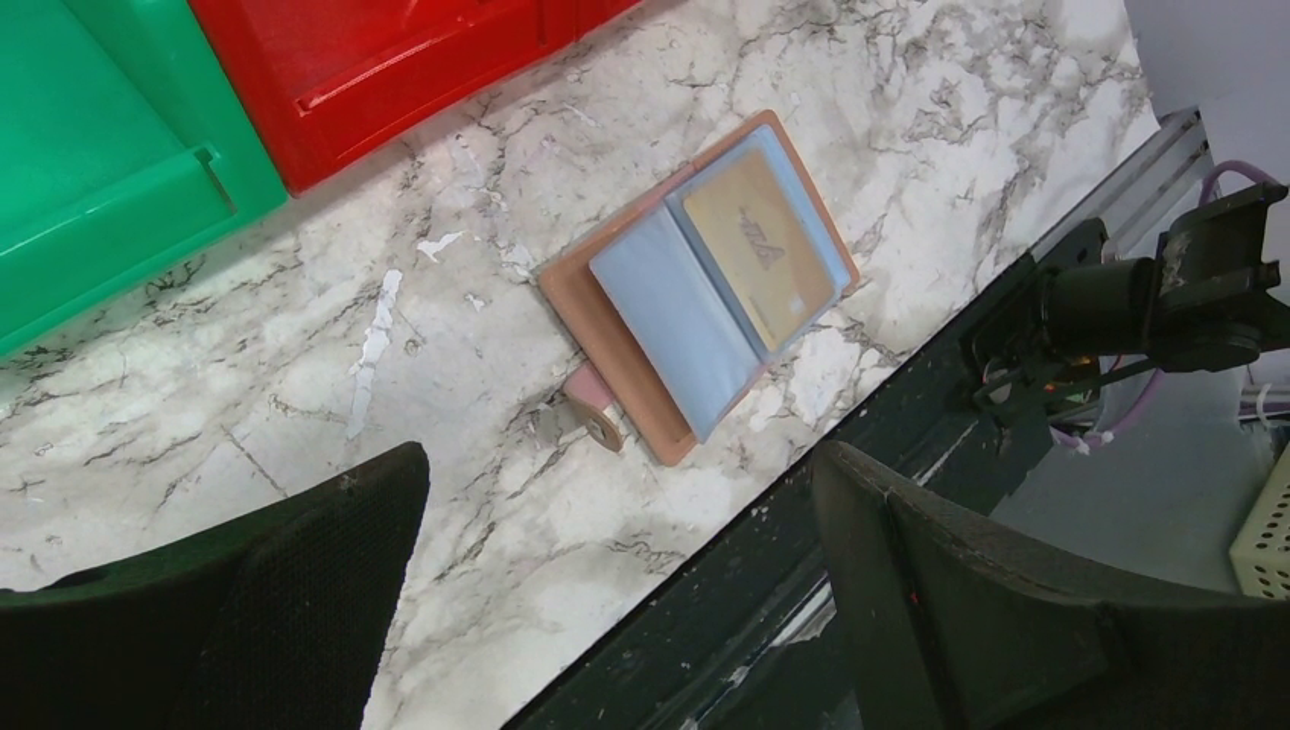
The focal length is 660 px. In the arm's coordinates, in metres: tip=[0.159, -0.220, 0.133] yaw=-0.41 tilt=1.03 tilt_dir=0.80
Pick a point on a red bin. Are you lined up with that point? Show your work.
Red bin: pixel (320, 79)
Spot straight below the gripper: (465, 437)
Error right in the image ~ -0.058 m
Error up in the image ~ 0.106 m
Image right, in the arm's axes = (cos(yaw), sin(yaw)) = (cos(-0.41), sin(-0.41)) = (0.917, -0.399)
Image up, in the arm's axes = (-sin(yaw), cos(yaw)) = (0.399, 0.917)
Move = error right * image right + error up * image up = -0.058 * (0.917, -0.399) + 0.106 * (0.399, 0.917) = (-0.011, 0.120) m
Goal = tip + move = (0.159, -0.220) + (-0.011, 0.120) = (0.148, -0.100) m
Distance to move = sqrt((-0.011)**2 + 0.120**2) = 0.121 m
Lined up (within 0.02 m)? 0.121 >= 0.02, so no
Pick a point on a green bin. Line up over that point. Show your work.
Green bin: pixel (127, 209)
Spot straight below the gripper: (465, 437)
Error right in the image ~ -0.102 m
Error up in the image ~ 0.061 m
Image right, in the arm's axes = (cos(yaw), sin(yaw)) = (cos(-0.41), sin(-0.41)) = (0.917, -0.399)
Image up, in the arm's axes = (-sin(yaw), cos(yaw)) = (0.399, 0.917)
Move = error right * image right + error up * image up = -0.102 * (0.917, -0.399) + 0.061 * (0.399, 0.917) = (-0.069, 0.097) m
Goal = tip + move = (0.159, -0.220) + (-0.069, 0.097) = (0.090, -0.123) m
Distance to move = sqrt((-0.069)**2 + 0.097**2) = 0.119 m
Lined up before the move (within 0.02 m)? 0.119 >= 0.02, so no
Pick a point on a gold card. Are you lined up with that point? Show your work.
Gold card: pixel (741, 213)
Spot straight below the gripper: (465, 437)
Error right in the image ~ 0.125 m
Error up in the image ~ 0.103 m
Image right, in the arm's axes = (cos(yaw), sin(yaw)) = (cos(-0.41), sin(-0.41)) = (0.917, -0.399)
Image up, in the arm's axes = (-sin(yaw), cos(yaw)) = (0.399, 0.917)
Move = error right * image right + error up * image up = 0.125 * (0.917, -0.399) + 0.103 * (0.399, 0.917) = (0.156, 0.045) m
Goal = tip + move = (0.159, -0.220) + (0.156, 0.045) = (0.315, -0.175) m
Distance to move = sqrt(0.156**2 + 0.045**2) = 0.162 m
Lined up (within 0.02 m)? 0.162 >= 0.02, so no
